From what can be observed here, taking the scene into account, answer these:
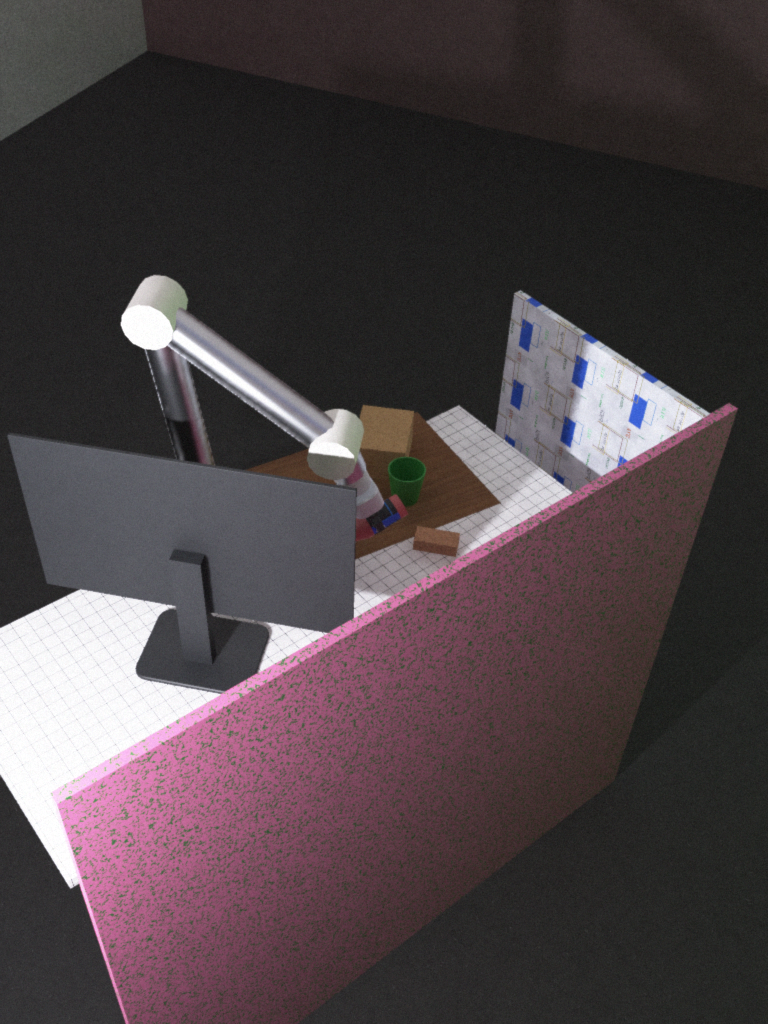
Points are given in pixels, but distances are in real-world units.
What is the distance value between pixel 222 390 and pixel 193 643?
2030 millimetres

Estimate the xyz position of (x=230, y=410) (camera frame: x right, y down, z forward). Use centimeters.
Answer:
(-53.7, -35.5, 379.7)

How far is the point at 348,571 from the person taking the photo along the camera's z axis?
180.1 centimetres

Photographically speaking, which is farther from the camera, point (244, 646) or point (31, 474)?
point (244, 646)

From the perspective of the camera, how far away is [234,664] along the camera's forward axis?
79.24 inches

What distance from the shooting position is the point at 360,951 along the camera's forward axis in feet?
7.573

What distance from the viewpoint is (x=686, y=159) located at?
5.193m

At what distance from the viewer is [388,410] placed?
2.447 metres

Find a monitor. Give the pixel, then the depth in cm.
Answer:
(192, 550), 184.2 cm

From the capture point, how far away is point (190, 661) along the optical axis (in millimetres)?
2014

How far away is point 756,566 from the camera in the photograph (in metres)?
3.340

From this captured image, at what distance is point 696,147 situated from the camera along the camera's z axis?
513.7cm

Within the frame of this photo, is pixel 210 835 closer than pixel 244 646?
Yes

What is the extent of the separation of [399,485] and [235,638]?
49.2cm

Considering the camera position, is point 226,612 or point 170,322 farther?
point 226,612

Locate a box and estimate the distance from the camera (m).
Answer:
[385, 438], 2.377 m

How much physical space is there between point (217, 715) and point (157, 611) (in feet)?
2.337

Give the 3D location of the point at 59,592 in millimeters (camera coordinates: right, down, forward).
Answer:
(-946, 235, 3166)

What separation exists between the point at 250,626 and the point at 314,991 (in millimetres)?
814
